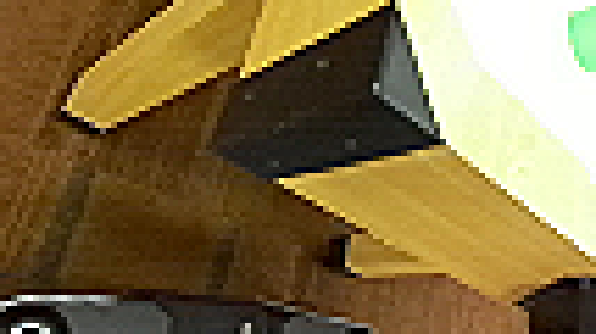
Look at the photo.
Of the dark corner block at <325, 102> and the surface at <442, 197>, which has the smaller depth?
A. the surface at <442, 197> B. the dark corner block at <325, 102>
B
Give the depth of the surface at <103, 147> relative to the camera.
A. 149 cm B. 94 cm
B
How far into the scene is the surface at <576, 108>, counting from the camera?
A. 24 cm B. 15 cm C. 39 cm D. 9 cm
C
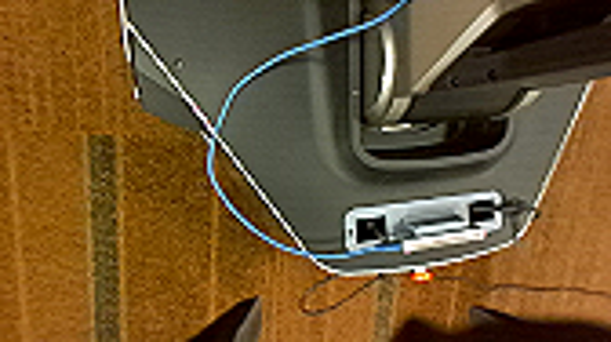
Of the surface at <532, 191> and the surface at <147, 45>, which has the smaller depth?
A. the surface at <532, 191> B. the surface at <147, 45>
B
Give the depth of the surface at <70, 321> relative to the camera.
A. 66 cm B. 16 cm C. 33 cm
A
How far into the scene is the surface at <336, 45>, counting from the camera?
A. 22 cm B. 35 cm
B
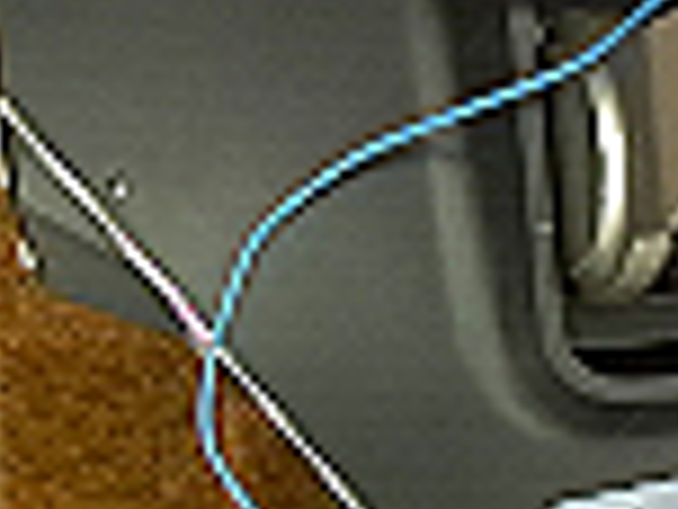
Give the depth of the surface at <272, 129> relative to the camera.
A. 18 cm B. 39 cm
B
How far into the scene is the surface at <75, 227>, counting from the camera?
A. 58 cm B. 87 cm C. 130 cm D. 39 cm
D
